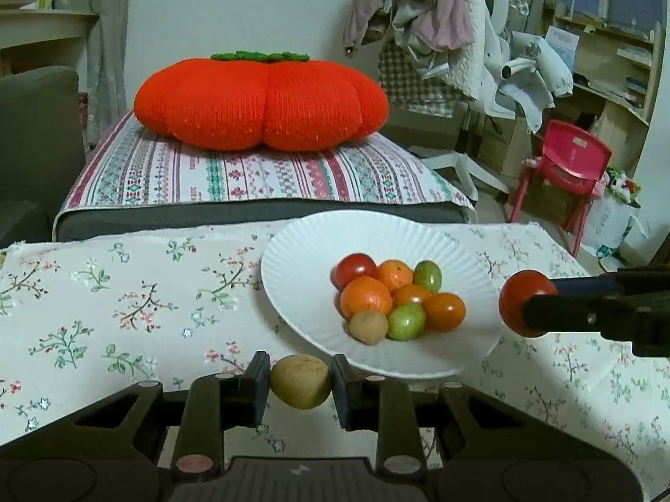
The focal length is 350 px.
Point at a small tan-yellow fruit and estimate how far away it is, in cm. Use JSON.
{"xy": [300, 381], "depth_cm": 13.7}
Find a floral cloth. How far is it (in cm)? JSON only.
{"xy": [97, 298], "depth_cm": 26.8}
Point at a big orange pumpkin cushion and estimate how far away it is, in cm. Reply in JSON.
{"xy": [262, 98], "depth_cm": 35.5}
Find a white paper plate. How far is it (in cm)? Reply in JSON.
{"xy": [304, 259], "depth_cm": 31.7}
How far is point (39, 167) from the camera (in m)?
0.361
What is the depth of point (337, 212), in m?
0.360
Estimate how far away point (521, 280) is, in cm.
16.1
